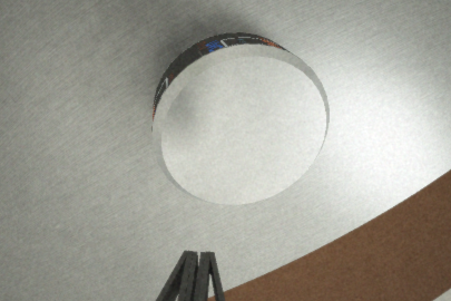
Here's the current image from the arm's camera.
Could you work out how far sideways the hand has to go to line up with the spot at (390, 139) (m)?
Right 0.128m.
Alignment to the can at (237, 119), two components please: lateral and vertical. In m, please.
Right 0.013m; up 0.037m.
how much do we translate the arm in the plane perpendicular to the gripper's axis to target the spot at (383, 5)
In m, please.
Right 0.097m; up 0.097m.
how far do the fingers have to go forward to get to the can at (237, 119)
In m, please.
~0.045m.
With 0.042m more along my pointing direction, would I still be short of the spot at (383, 5)? Reply YES or NO.
YES.
How far away along the pointing direction is the spot at (390, 139) from the gripper fingertips (m)?
~0.113m.
